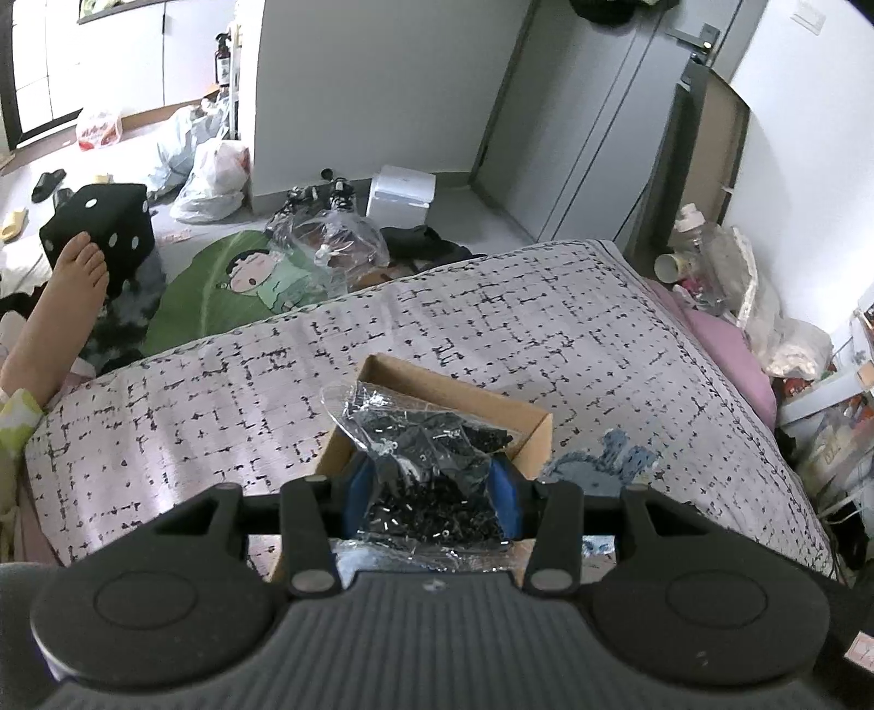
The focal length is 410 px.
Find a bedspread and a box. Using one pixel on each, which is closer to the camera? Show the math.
Bedspread: pixel (556, 326), depth ≈ 49.5 cm
Box: pixel (402, 195), depth ≈ 119.1 cm
Compare the depths: 49.5 < 119.1
Answer: bedspread
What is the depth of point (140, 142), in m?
1.340
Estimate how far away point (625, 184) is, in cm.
103.4
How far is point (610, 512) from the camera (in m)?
0.086
